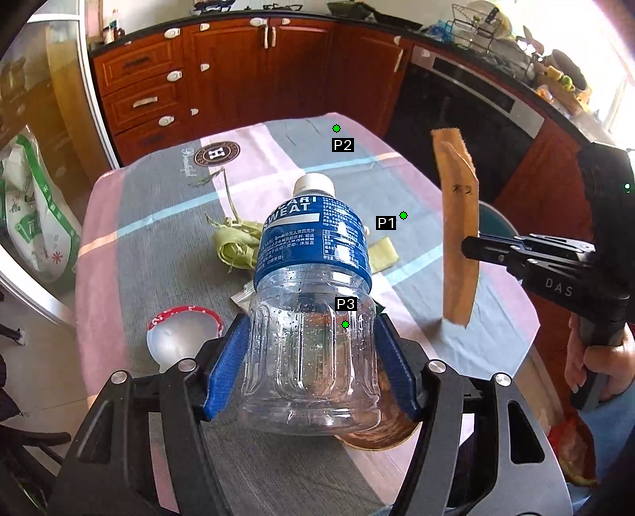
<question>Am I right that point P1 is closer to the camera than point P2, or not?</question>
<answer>Yes</answer>
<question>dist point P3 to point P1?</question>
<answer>Best guess: 26.9 centimeters.</answer>
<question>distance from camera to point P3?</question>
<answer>Close to 10.9 centimeters.</answer>
